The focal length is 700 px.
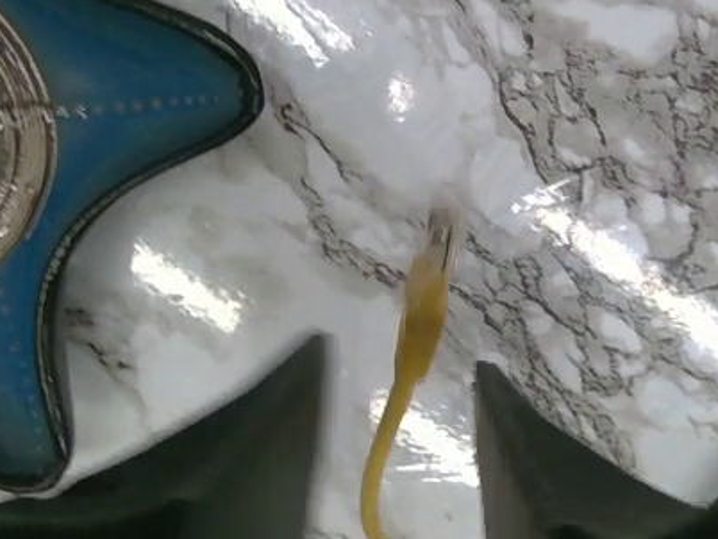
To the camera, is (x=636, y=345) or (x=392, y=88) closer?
(x=392, y=88)

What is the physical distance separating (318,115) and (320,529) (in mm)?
150

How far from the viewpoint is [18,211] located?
8.64 inches

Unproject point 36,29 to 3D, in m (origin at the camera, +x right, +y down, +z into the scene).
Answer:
(-0.090, -0.067, 0.206)

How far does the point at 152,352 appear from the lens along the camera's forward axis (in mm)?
243

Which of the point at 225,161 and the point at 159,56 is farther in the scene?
the point at 225,161

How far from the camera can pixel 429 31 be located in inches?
8.64

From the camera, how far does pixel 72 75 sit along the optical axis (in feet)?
0.686

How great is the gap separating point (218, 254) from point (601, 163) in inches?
5.15

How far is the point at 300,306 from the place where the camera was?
0.788ft

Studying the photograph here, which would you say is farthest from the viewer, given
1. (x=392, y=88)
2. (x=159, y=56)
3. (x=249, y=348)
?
(x=249, y=348)

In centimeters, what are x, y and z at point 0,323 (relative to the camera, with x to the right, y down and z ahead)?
(-10.9, 1.7, 22.2)

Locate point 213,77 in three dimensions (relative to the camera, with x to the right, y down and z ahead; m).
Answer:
(-0.038, -0.051, 0.191)

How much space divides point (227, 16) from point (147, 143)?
48 mm

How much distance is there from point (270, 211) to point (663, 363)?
0.496 feet

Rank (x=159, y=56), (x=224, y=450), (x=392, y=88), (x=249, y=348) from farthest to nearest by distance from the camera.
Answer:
(x=249, y=348), (x=392, y=88), (x=159, y=56), (x=224, y=450)

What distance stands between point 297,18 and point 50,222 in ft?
0.317

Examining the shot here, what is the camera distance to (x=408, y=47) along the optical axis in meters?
0.221

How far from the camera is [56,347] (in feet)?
0.677

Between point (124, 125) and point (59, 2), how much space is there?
0.035 meters

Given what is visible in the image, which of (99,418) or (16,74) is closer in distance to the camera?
(16,74)

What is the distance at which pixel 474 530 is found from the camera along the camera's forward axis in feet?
0.862

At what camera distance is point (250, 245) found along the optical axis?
0.771 feet
